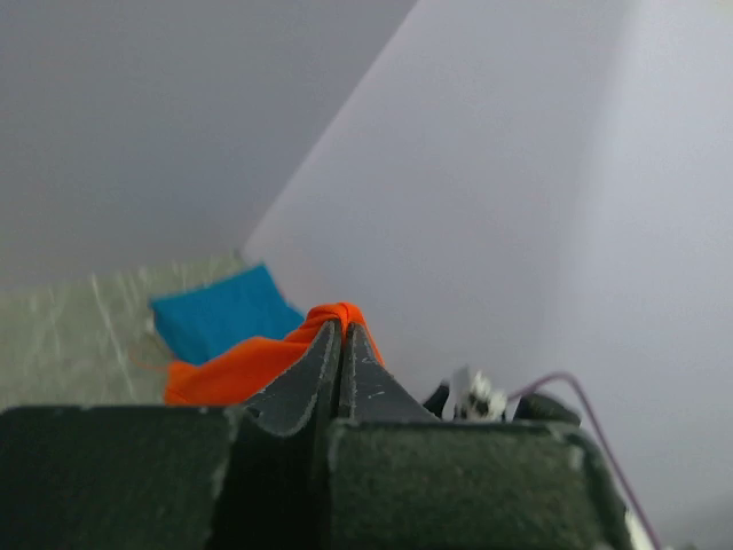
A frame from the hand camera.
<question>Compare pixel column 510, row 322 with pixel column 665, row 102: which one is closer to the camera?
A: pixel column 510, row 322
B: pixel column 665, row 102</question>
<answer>B</answer>
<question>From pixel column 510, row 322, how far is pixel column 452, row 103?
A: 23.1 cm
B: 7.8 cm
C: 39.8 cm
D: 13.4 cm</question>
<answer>C</answer>
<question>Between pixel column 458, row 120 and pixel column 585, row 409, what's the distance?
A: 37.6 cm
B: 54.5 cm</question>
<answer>B</answer>
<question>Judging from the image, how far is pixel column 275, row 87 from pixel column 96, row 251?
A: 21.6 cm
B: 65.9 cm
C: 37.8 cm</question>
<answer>C</answer>
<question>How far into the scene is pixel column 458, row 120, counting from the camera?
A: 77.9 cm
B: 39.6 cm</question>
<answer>A</answer>
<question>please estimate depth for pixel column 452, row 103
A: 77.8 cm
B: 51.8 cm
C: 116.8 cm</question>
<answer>A</answer>
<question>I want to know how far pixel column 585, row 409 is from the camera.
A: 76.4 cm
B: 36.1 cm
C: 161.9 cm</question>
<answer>A</answer>
